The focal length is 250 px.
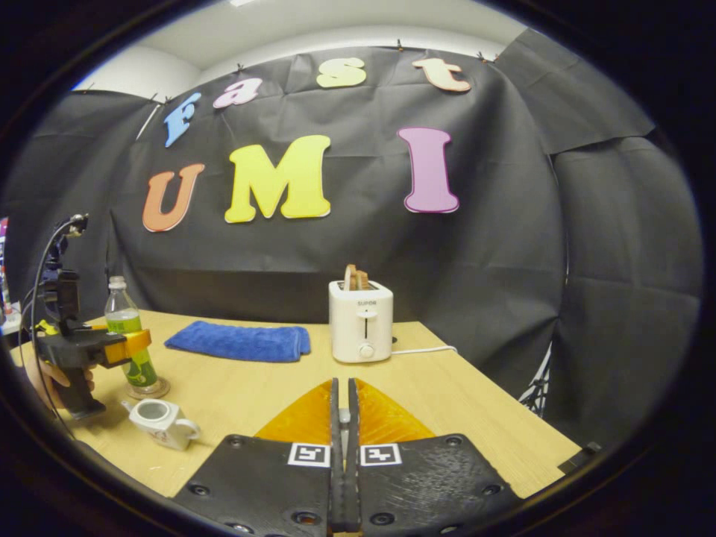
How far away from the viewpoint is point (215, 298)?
76.2cm

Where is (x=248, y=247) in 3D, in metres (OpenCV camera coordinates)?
(-0.349, -0.085, 0.737)

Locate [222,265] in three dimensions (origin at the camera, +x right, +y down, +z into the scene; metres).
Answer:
(-0.455, -0.020, 0.743)

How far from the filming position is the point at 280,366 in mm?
447

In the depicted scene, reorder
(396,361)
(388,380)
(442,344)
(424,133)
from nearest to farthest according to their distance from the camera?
(388,380) → (396,361) → (442,344) → (424,133)

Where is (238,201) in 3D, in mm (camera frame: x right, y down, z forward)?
(-397, -268, 737)

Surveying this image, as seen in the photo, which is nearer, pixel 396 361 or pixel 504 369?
pixel 396 361

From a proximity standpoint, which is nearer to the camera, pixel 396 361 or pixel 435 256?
pixel 396 361

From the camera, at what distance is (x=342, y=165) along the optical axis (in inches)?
27.54

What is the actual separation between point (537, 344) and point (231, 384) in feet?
2.879

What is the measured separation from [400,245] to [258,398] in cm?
57.2

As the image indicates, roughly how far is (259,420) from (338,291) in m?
0.332

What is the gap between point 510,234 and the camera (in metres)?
0.635

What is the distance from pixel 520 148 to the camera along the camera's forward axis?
0.596m

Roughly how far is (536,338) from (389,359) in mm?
541

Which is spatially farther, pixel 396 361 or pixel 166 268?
pixel 166 268

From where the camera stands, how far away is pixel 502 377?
660 millimetres

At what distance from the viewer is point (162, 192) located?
74.2 centimetres

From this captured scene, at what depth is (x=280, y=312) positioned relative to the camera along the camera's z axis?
2.501 ft

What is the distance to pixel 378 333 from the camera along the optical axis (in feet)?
1.589

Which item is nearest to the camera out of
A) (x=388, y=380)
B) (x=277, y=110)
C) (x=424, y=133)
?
(x=388, y=380)

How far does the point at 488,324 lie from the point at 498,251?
0.251 metres

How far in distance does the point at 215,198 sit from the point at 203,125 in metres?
0.462
